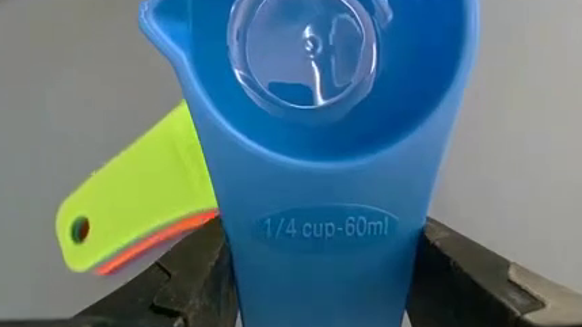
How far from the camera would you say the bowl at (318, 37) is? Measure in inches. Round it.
~4 in

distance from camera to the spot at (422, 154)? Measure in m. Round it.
~0.08 m

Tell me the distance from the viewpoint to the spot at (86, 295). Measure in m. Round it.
~0.21 m

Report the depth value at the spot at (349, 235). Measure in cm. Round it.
~9 cm

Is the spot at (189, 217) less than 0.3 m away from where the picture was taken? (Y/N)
Y

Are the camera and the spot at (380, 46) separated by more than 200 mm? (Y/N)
N

